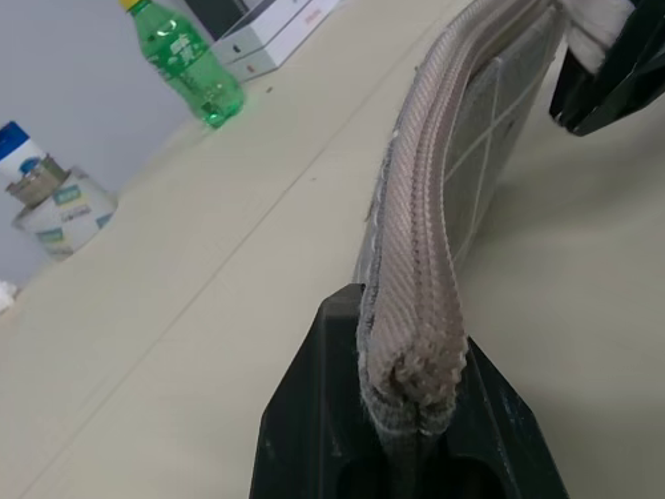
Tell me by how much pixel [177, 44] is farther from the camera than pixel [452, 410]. It's 46.3 centimetres deeper.
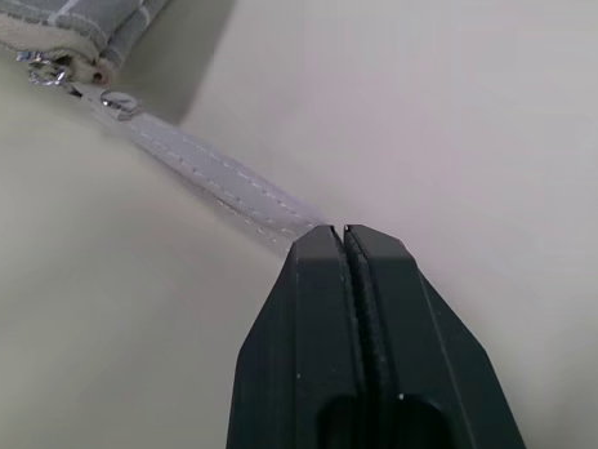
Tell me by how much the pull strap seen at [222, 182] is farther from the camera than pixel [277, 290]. It's 3.7 centimetres deeper.
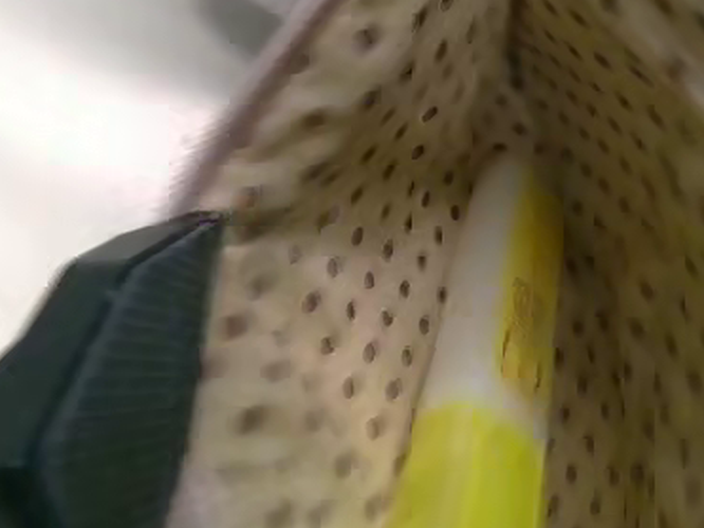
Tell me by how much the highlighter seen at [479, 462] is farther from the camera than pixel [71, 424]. It's 6.6 centimetres deeper.
